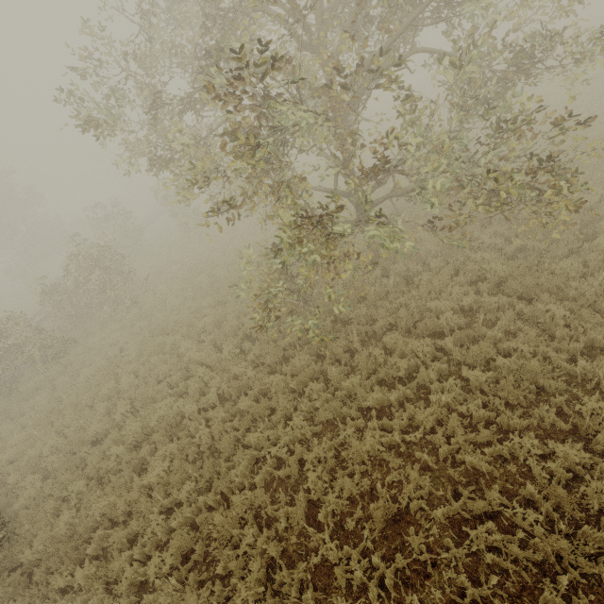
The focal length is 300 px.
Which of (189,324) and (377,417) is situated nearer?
(377,417)

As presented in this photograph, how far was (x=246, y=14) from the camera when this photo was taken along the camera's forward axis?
759cm

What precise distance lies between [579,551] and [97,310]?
19.9m

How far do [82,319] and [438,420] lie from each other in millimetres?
18321

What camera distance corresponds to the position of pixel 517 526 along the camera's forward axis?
4.66m

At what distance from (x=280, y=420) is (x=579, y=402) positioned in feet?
20.0

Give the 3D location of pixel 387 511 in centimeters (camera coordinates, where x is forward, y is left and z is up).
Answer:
(504, -143, -350)

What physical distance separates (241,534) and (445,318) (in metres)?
6.79

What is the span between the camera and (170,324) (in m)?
12.6

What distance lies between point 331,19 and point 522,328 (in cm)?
867

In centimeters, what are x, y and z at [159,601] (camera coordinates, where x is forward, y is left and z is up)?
(520, 245, -516)

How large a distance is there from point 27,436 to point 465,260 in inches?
622

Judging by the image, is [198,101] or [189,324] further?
[189,324]

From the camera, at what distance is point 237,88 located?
3.93 meters

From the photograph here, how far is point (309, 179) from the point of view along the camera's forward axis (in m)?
21.9

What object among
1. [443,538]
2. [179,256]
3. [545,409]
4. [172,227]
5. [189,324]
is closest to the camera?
[443,538]

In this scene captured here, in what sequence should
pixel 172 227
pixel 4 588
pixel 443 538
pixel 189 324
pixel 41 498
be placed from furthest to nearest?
pixel 172 227 > pixel 189 324 > pixel 41 498 > pixel 4 588 > pixel 443 538

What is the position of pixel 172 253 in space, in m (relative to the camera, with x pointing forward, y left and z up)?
(19.55, 8.40, 3.15)

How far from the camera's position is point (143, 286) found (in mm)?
17188

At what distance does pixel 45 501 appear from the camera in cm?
792

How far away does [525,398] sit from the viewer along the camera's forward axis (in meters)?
5.99

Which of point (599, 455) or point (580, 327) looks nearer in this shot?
point (599, 455)

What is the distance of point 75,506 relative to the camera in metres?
7.80
